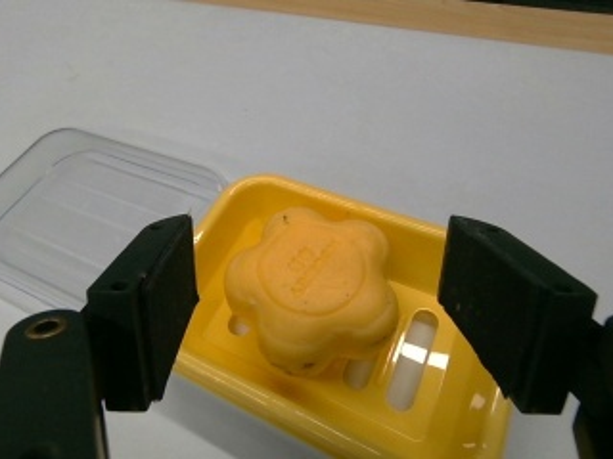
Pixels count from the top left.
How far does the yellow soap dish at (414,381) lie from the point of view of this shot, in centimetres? 16.3 centimetres, roughly.
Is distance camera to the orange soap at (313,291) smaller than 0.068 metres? no
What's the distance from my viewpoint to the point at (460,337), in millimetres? 169 millimetres from the camera.
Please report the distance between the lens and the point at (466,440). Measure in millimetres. 139 millimetres from the camera.
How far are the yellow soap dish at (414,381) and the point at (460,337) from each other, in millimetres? roughly 26 millimetres
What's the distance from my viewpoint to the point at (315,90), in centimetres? About 27.9 centimetres from the camera.
